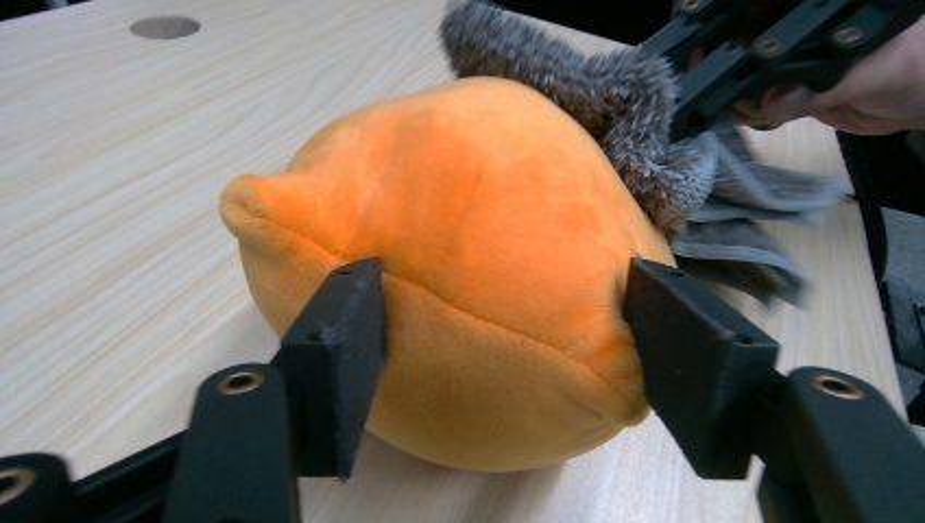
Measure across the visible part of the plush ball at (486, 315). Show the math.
Real span ≈ 9.1 cm
Edge pixels: (366, 110), (568, 456)
Apparent span = √((568 - 366)² + (456 - 110)²) = 401 px
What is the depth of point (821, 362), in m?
0.211
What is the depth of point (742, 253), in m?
0.191
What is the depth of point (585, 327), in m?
0.094
